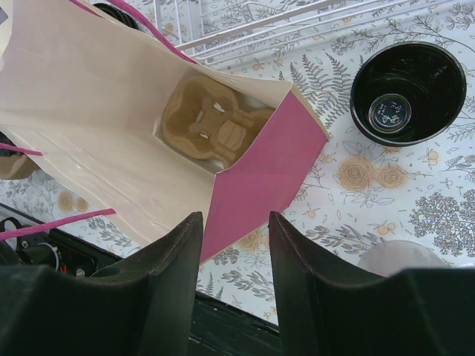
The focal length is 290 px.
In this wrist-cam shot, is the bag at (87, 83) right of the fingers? no
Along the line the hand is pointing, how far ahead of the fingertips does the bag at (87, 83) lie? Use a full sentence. Along the gripper's pointing direction, the bag at (87, 83) lies ahead of the fingertips by 16.5 centimeters.
